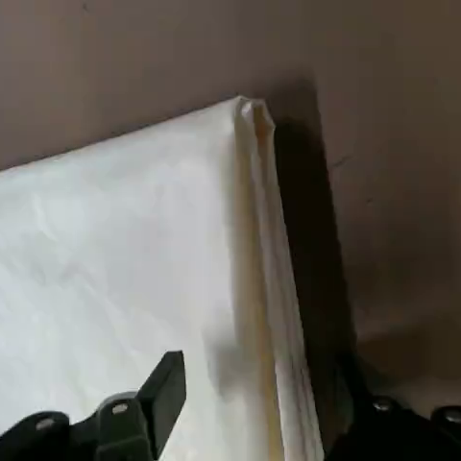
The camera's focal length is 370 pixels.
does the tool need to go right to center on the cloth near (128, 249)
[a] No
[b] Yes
[a] No
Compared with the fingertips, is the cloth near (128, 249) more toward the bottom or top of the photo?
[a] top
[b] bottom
[a] top
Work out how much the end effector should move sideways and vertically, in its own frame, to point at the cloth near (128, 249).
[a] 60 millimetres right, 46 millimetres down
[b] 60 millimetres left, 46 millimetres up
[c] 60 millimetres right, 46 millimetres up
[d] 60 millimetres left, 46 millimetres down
[b] 60 millimetres left, 46 millimetres up
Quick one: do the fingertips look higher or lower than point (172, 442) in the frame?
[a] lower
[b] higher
[b] higher
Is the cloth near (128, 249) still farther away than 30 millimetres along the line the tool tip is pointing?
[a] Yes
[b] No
[b] No
